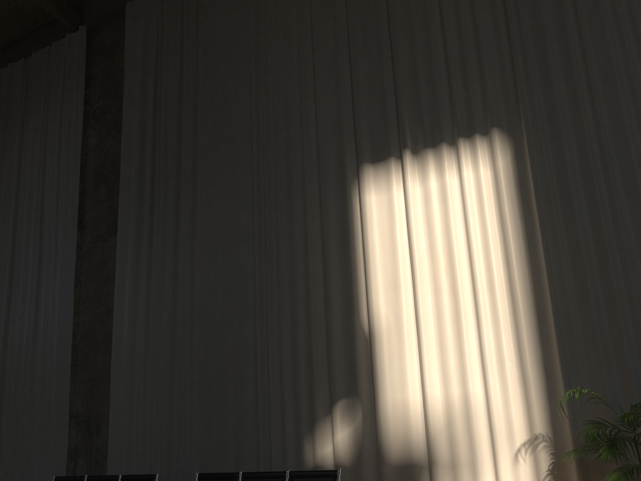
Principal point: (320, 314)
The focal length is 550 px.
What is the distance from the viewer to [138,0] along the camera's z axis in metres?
9.45

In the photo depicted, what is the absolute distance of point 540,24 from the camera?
20.2 ft

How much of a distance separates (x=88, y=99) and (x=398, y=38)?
5.93 meters

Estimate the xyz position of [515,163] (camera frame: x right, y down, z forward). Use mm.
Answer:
(2147, -1671, 6058)

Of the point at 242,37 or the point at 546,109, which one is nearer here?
the point at 546,109

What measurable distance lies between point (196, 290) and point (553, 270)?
4646 mm

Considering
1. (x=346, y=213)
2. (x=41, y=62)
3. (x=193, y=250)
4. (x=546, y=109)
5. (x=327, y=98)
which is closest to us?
(x=546, y=109)

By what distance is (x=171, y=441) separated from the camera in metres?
7.49

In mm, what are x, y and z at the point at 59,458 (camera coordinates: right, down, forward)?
(-3987, 2193, 8393)

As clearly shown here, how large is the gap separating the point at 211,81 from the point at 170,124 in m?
0.94

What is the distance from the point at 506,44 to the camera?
20.8 ft

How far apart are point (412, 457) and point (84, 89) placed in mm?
8684

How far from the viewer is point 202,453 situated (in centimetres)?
721

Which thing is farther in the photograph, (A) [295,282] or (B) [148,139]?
(B) [148,139]

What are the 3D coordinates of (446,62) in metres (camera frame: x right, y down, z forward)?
(1.53, -3.05, 6.66)

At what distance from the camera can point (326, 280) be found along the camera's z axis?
22.3ft

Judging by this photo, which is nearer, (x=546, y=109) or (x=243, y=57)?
(x=546, y=109)

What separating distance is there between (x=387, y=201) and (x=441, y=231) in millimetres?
800

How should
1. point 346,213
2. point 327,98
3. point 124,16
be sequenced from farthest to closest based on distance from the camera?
point 124,16, point 327,98, point 346,213

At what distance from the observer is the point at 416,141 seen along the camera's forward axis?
6649mm

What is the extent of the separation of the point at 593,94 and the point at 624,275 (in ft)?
6.48

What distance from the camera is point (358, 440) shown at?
6227 millimetres

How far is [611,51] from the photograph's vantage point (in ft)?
18.9
